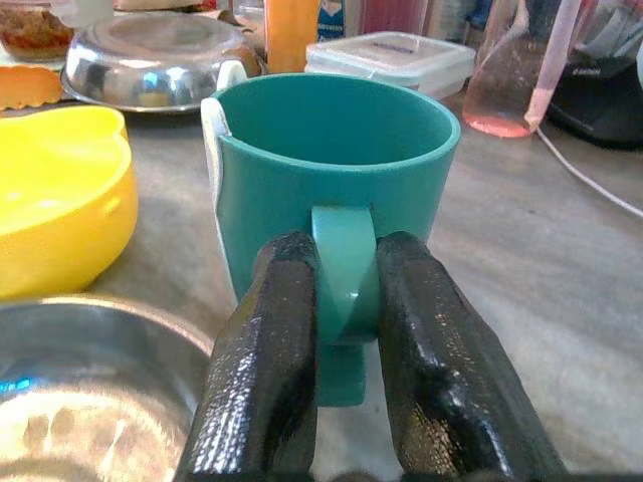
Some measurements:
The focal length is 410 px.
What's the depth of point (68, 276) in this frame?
15.9cm
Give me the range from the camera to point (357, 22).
46.3cm
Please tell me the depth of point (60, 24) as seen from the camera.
39.7cm
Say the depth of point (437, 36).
48.6cm
